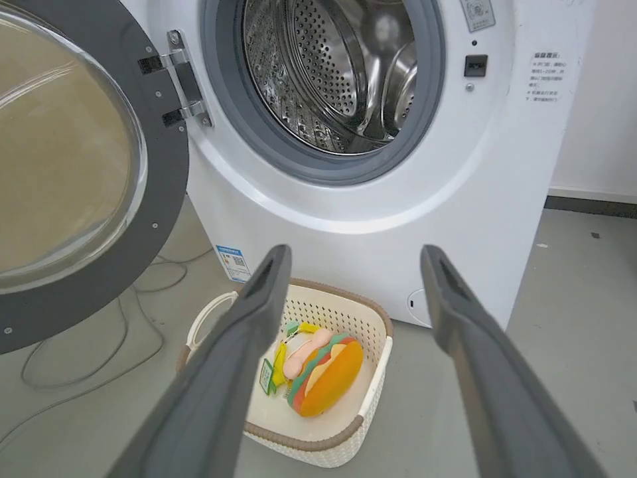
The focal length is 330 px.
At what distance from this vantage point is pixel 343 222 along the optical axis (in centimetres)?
55.2

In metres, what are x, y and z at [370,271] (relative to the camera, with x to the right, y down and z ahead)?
(0.093, 0.058, 0.578)

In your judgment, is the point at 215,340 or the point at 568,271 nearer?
the point at 215,340

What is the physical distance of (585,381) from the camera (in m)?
0.505

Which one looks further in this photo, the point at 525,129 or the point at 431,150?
the point at 431,150

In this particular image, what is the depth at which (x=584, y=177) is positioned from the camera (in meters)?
0.773

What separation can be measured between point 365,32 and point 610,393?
829 mm

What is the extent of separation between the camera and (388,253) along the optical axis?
1.746ft

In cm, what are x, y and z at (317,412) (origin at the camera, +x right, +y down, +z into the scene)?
(-0.2, 27.4, 51.8)

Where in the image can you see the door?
(171,179)

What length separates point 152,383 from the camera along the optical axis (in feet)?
2.200

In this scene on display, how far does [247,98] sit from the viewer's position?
544 millimetres

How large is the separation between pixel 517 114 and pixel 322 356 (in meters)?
0.435

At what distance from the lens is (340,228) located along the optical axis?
0.553 metres

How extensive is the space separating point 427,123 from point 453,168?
69 millimetres

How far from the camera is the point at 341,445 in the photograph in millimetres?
399

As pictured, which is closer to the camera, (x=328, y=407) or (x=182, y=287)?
(x=328, y=407)

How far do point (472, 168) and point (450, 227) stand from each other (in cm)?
9.4
